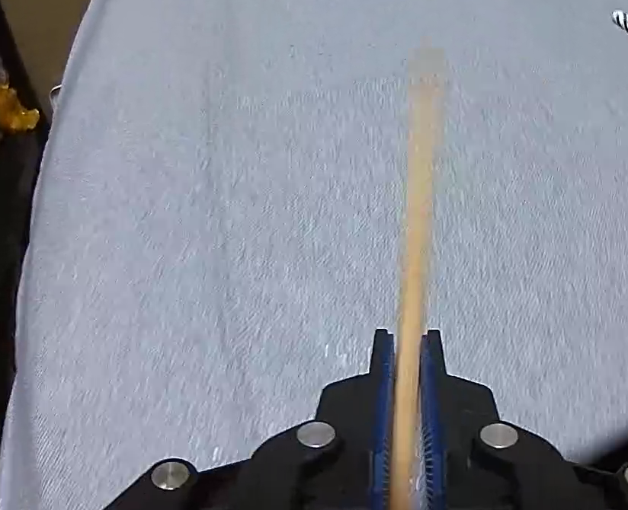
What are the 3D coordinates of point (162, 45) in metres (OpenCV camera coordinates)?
(-0.095, -0.121, 0.250)

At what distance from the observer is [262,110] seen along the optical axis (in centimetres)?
20.2

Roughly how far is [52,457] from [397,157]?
0.163 meters

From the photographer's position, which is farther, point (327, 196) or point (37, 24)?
point (37, 24)

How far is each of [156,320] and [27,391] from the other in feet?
0.178

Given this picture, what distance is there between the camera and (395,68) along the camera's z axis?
216mm

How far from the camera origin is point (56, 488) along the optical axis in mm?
111

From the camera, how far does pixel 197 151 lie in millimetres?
188

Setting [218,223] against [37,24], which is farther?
[37,24]

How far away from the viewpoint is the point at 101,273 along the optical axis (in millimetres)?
155

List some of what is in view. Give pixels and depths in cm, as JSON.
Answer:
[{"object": "chopstick", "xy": [416, 265], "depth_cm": 14.2}, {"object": "grey mat", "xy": [218, 189], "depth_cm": 17.4}]

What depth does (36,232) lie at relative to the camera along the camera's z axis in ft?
0.561

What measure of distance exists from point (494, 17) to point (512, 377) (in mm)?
232

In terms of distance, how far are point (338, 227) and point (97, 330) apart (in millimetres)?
89

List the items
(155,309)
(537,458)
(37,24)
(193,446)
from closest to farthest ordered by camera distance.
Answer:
(537,458)
(193,446)
(155,309)
(37,24)

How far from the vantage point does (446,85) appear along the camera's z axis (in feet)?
0.674

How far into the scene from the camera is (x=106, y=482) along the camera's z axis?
4.42 inches

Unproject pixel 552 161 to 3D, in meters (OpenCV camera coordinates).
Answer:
(0.097, -0.038, 0.172)
